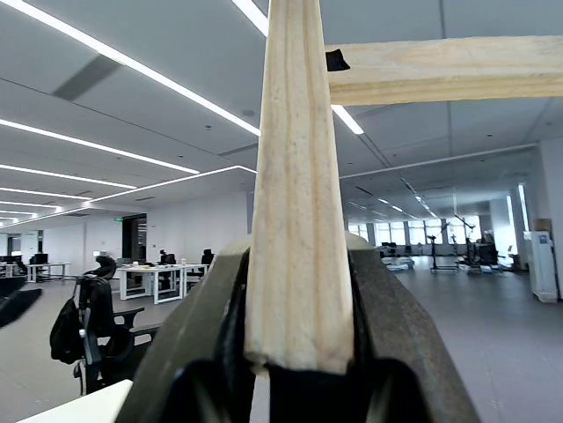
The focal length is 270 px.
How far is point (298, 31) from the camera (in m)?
0.11
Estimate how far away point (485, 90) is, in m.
0.14
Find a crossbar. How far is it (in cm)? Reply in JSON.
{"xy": [449, 81], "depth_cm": 14.1}
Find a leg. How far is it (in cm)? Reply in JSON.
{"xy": [294, 150], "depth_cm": 8.0}
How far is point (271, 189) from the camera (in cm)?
7.4
